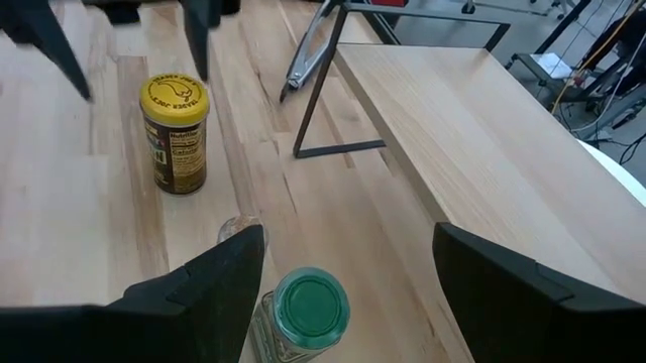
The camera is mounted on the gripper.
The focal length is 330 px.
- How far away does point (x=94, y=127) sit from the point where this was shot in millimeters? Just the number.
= 337
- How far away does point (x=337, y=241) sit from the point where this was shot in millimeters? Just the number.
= 340
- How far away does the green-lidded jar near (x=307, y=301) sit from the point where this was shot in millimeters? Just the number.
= 183
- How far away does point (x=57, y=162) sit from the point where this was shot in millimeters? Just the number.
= 304
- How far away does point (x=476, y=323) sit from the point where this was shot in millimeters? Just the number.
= 83
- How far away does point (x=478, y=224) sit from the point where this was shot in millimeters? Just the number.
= 203
